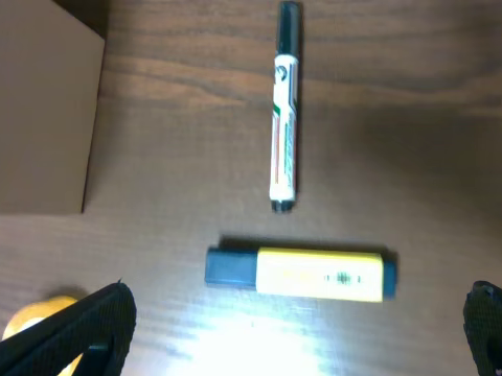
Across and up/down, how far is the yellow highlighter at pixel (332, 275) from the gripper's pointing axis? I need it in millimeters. The gripper should go 20 mm right and 60 mm down.
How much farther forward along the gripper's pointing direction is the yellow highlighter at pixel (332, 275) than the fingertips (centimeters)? 8.9 cm ahead.
